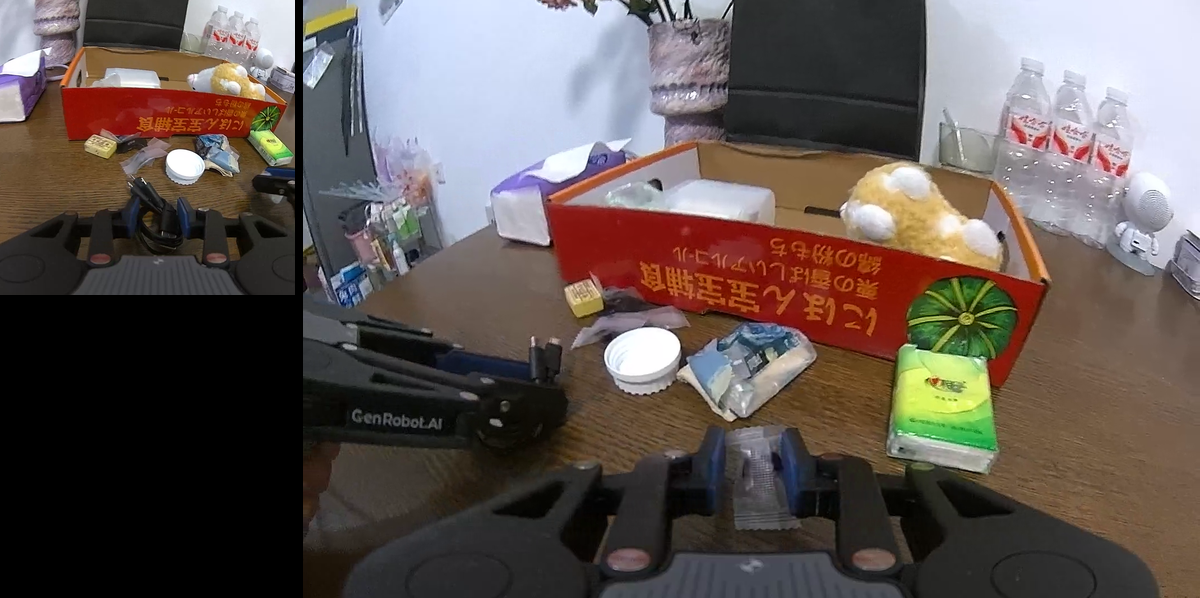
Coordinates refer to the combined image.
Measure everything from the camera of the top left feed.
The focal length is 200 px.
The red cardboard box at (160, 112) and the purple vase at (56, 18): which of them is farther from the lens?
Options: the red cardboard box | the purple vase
the purple vase
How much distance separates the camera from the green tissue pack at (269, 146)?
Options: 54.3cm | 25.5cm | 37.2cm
25.5cm
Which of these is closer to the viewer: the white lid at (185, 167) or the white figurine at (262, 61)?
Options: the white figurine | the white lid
the white lid
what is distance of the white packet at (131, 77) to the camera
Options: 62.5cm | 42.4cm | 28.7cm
28.7cm
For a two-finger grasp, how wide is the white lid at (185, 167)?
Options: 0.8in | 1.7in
1.7in
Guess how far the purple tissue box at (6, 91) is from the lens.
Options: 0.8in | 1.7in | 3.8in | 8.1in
8.1in
